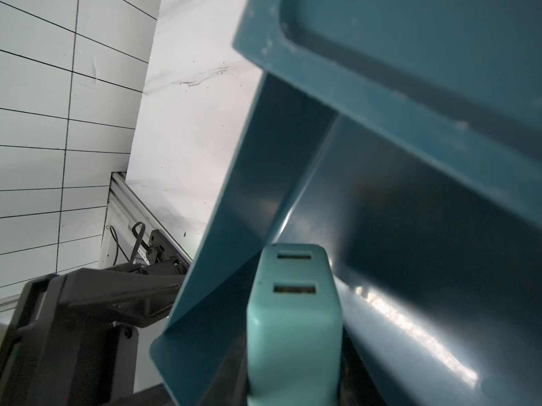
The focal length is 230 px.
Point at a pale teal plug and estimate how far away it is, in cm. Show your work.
Location: (293, 306)
Opposite edges: (247, 324), (342, 324)
Span in the image = 342 - 247 = 95 px
Real span ~ 2.7 cm
Distance = focal length * real span / span in the image = 230 * 2.7 / 95 = 6.5 cm
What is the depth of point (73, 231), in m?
0.551
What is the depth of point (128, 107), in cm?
51.8
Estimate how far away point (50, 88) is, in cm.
41.2
